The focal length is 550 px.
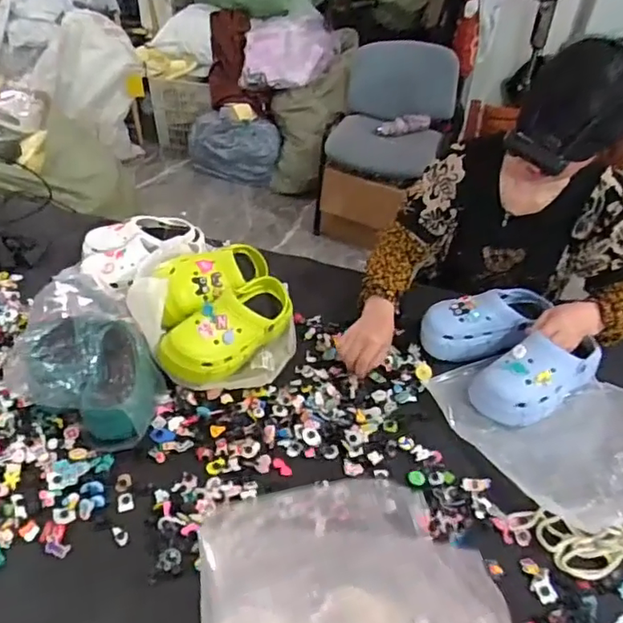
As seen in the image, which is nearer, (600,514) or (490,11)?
(600,514)

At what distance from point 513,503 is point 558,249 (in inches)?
22.24

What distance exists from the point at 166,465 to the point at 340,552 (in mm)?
294

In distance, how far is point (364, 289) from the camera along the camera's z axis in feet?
3.44

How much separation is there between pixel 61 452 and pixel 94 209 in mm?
957

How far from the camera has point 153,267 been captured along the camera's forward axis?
100.0cm

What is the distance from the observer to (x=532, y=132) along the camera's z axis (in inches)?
35.40

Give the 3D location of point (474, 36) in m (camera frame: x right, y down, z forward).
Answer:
(0.721, -1.213, 2.427)

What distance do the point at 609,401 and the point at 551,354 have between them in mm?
156

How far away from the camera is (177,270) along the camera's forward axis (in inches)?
37.48

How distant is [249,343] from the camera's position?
95.4 centimetres

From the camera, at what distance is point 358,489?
82.2 centimetres

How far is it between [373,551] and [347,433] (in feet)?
0.62

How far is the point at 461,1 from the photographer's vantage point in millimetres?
2493

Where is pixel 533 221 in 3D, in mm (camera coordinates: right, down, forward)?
(455, -183, 1127)

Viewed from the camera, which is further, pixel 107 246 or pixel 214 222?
pixel 214 222

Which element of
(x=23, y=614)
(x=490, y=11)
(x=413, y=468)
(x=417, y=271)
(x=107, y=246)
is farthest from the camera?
(x=490, y=11)

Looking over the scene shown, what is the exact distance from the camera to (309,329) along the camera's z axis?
106.5cm

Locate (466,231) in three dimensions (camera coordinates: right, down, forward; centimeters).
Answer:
(33.8, -17.4, 119.7)

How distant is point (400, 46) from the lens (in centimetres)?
252.3

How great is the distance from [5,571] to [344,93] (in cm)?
237.6

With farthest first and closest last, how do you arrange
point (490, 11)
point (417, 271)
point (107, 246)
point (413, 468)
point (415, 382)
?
point (490, 11) → point (417, 271) → point (107, 246) → point (415, 382) → point (413, 468)
